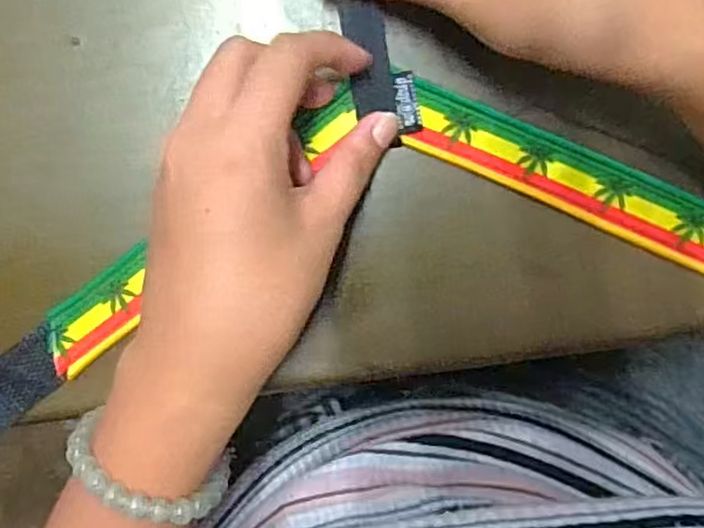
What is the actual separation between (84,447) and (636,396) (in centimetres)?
32.6

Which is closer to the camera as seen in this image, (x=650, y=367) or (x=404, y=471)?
(x=404, y=471)

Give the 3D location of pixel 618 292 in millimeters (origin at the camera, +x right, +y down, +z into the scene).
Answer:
(104, 10, 285)

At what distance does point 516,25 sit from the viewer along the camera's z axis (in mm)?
215

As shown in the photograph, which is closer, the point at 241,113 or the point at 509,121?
the point at 241,113

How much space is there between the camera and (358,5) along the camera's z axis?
0.842 ft

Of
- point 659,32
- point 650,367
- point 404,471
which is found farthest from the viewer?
point 650,367

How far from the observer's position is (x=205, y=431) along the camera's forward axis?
0.221 m

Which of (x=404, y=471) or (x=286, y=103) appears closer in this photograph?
(x=286, y=103)

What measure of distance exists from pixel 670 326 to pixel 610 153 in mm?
73

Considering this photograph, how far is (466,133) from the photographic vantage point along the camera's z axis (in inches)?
10.78

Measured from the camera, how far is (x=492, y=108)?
0.904 feet

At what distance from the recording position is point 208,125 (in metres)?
0.213

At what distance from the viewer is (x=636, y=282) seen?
28.4 centimetres

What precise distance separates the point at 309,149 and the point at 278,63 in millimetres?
59

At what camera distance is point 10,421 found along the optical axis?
0.272 meters

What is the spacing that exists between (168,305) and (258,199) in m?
0.047

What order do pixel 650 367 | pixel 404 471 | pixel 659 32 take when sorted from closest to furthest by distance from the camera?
1. pixel 659 32
2. pixel 404 471
3. pixel 650 367

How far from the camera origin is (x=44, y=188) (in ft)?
0.885

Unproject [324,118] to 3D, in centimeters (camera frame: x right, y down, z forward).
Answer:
(-1.2, -6.0, 26.9)

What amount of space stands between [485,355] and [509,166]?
0.252 ft

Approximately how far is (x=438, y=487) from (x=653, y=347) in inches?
8.30

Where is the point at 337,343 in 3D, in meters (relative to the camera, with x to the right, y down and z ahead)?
(-0.007, 0.031, 0.280)
